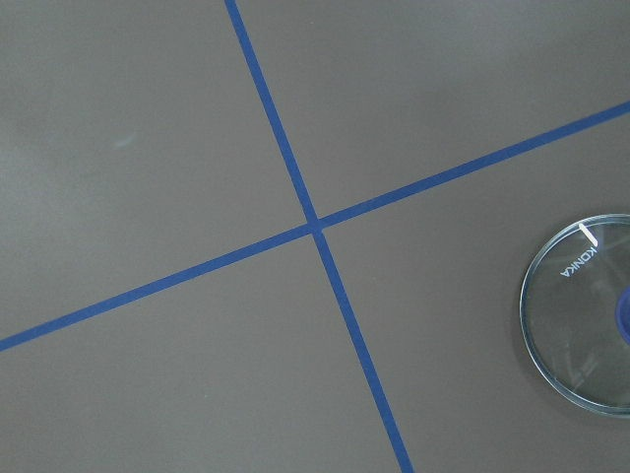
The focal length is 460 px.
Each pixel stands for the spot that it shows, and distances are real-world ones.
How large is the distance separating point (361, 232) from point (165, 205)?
7.26 inches

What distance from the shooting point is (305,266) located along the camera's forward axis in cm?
41.8

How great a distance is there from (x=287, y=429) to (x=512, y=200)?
288mm

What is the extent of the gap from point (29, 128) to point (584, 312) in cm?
54.4

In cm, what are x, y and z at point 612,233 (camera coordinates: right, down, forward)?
(26.5, -0.5, 40.6)

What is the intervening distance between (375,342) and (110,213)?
0.896 ft

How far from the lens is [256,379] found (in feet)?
1.344

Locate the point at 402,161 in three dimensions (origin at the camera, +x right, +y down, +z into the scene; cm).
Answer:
(8.1, -7.2, 42.3)

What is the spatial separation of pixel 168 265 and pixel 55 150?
0.159m

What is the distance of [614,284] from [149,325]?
42.0 cm

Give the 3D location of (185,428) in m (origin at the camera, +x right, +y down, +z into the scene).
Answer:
(-0.116, 0.170, 0.408)

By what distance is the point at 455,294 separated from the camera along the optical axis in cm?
40.9

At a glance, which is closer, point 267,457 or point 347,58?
point 267,457

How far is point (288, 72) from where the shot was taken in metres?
0.435

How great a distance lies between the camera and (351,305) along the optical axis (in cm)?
41.2

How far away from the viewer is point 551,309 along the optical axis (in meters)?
0.403

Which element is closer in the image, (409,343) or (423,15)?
(409,343)

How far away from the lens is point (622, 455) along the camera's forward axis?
1.282 ft

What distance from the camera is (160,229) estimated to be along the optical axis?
16.78 inches

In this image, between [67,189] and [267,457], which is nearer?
[267,457]

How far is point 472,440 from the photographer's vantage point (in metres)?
0.397
